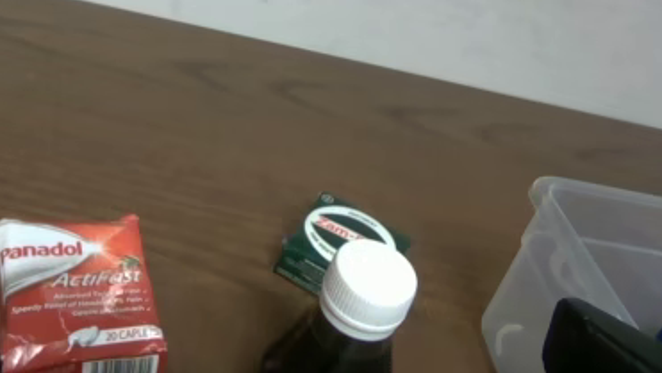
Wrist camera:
- gap between jaw tips and the container near (655, 257)?
A. 0.310 m
B. 0.150 m
- A
- how much distance between gripper fingers and the small green box near (338, 223)
A. 0.872 m
B. 0.141 m
C. 0.259 m
D. 0.475 m
- C
- Is the white cap near (370, 277) to the gripper's left or to its right?
A. left
B. right
- B
- Quick check: fingertips to the white cap near (370, 277), along the approach axis, how far?
A. 0.082 m
B. 0.045 m
- A
